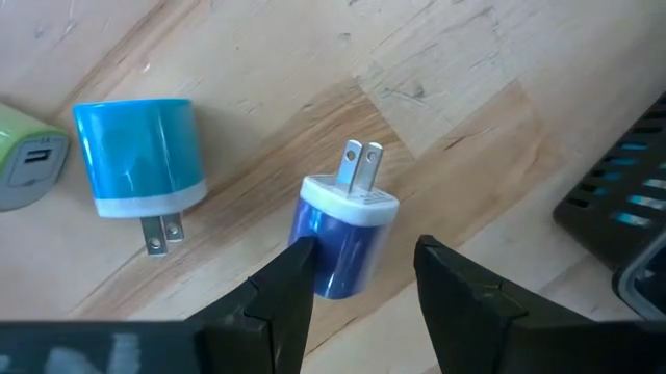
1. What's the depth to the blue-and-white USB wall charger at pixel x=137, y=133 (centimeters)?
9.5 cm, roughly.
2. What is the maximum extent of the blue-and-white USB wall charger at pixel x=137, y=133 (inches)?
My estimate is 1.9 in.
